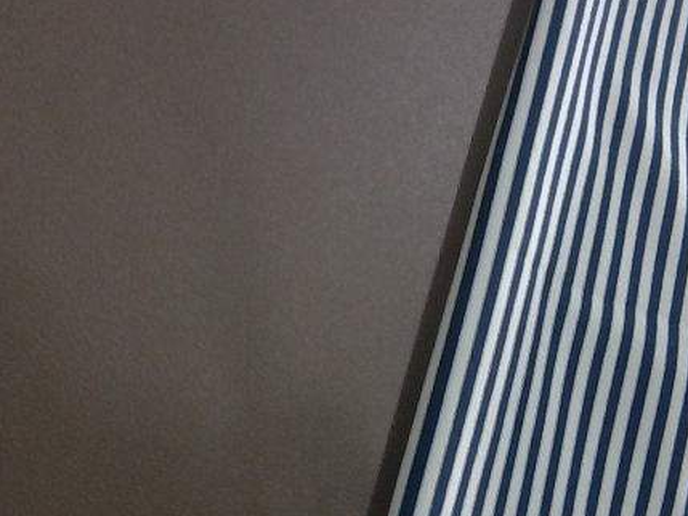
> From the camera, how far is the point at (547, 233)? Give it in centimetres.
18.1 centimetres.
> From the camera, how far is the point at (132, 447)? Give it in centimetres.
14.2 centimetres.
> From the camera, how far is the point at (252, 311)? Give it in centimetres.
15.5 centimetres.
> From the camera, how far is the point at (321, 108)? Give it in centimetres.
16.8 centimetres.
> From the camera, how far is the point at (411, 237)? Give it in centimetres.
17.1 centimetres.
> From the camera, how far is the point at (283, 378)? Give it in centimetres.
15.5 centimetres.
